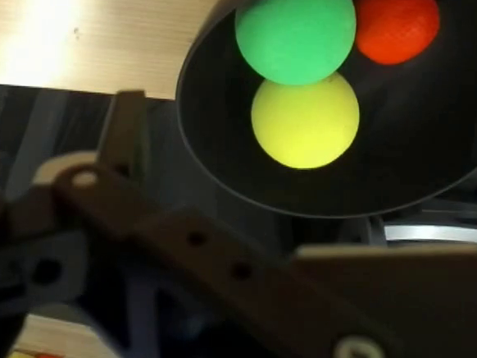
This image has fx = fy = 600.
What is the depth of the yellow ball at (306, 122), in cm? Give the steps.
Actual size ≈ 5.7 cm
Edge pixels: (252, 128), (359, 117)
Size in the image = √((359 − 252)² + (128 − 117)²) = 108 px
Depth = focal length × actual size ÷ size in the image = 600 × 5.7 ÷ 108 = 31.7 cm
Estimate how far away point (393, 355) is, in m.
0.067
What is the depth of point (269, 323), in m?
0.072
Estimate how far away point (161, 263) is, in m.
0.086
